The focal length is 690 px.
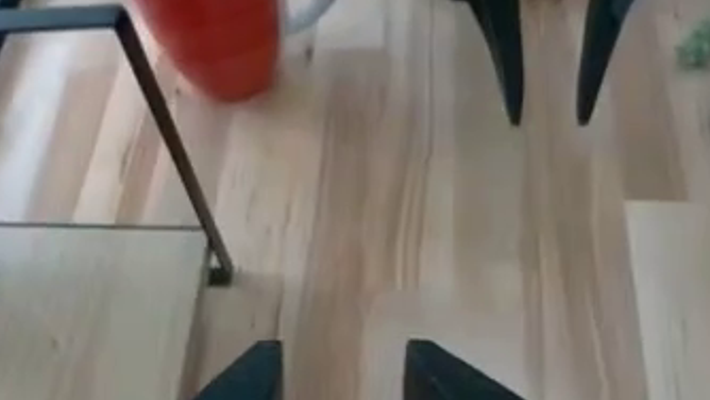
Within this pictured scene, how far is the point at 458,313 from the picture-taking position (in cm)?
34.9

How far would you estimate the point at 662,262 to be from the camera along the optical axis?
0.356 meters

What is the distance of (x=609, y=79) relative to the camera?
1.387ft

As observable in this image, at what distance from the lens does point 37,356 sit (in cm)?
30.4

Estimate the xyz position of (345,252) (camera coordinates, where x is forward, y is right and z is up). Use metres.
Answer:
(0.373, -0.006, -0.028)

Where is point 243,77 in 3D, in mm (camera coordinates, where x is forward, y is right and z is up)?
(419, -68, 73)

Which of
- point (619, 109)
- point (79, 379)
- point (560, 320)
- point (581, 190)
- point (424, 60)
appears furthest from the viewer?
point (424, 60)

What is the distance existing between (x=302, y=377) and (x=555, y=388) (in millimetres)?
120

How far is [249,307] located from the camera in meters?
0.359

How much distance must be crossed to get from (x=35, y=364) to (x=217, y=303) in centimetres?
9.8

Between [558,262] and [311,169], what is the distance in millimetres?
145

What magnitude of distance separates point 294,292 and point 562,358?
136 millimetres

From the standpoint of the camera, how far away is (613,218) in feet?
1.221

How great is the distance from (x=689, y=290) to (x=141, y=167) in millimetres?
308

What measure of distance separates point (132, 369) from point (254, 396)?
0.786ft

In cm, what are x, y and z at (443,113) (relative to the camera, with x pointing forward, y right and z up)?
(41.9, 5.1, 5.0)

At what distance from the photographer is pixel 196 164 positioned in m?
0.414

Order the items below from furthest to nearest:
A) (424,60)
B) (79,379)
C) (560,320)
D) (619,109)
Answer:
(424,60)
(619,109)
(560,320)
(79,379)

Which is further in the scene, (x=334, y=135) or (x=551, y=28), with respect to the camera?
(x=551, y=28)

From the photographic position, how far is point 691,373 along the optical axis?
32.5 cm

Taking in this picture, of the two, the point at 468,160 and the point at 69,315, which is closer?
the point at 69,315

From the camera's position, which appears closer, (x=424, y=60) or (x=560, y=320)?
(x=560, y=320)

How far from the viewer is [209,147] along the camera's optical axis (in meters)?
0.420
